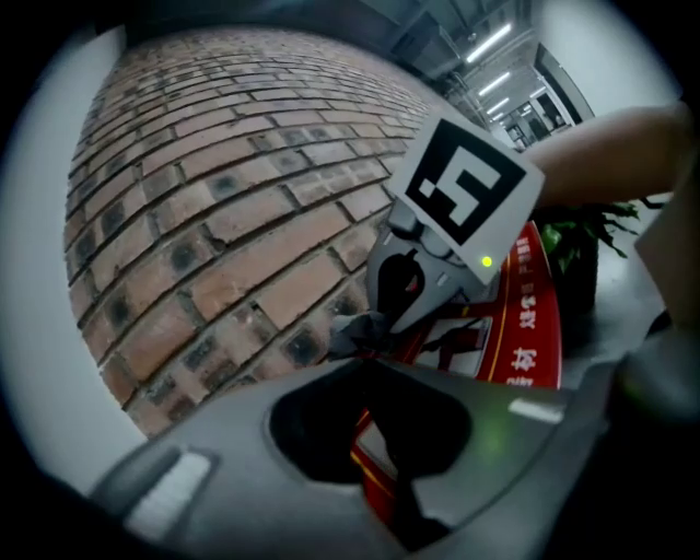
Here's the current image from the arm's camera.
### Guess how far the brown brick wall located at 219,219 is from the lens. Answer in millimetres.
164 millimetres

### In this picture, how far from the camera is the surface at 333,284 in millimetres?
222 millimetres

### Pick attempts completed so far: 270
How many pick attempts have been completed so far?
270 pick attempts

### distance the surface at 223,158 and the brown brick wall located at 219,219
Answer in millimetres.
110 millimetres

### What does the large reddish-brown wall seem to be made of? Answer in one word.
Brick

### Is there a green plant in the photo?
Yes, green leaves are visible on the right side.

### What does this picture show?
A fisheye view from a grey gripper shows a person's arm near a second grey device with a black-and-white square marker, a red printed item with white writing, and a brick wall alongside.

